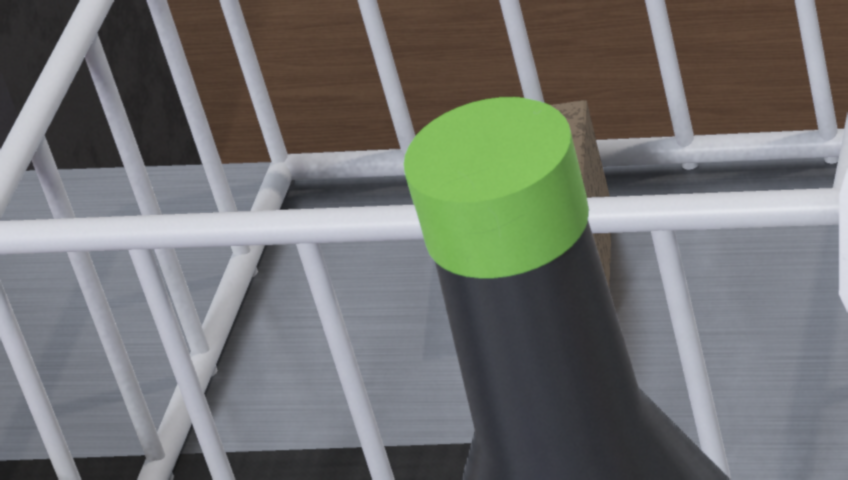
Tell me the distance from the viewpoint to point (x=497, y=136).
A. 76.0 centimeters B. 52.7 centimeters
B
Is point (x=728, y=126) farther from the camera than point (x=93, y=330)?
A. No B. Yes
B
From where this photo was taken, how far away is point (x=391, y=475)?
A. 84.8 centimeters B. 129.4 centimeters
A
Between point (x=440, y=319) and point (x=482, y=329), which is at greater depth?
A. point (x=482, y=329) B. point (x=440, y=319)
B
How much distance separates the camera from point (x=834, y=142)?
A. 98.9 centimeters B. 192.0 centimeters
A
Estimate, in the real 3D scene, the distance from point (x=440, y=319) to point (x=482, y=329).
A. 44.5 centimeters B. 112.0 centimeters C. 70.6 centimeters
A
